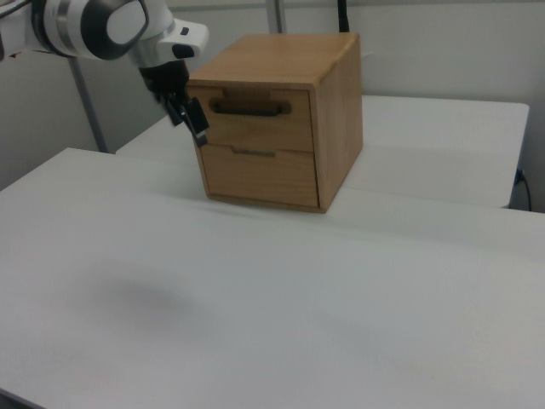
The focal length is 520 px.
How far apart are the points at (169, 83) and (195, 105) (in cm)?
5.2
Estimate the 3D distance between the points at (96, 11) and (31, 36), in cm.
12.3
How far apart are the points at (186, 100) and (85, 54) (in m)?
0.189
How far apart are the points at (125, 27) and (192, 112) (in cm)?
19.0
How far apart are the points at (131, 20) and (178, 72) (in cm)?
14.4
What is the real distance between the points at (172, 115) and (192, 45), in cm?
21.0
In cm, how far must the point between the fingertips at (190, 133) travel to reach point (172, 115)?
5.0
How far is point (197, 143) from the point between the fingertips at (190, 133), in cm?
5.1
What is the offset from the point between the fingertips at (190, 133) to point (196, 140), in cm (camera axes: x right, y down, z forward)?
1.8, 1.8, -4.6
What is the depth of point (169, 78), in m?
0.831
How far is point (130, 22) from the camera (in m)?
0.702
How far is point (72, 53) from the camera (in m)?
0.712
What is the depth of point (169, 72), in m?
0.825
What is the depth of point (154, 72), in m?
0.819
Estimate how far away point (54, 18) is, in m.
0.685
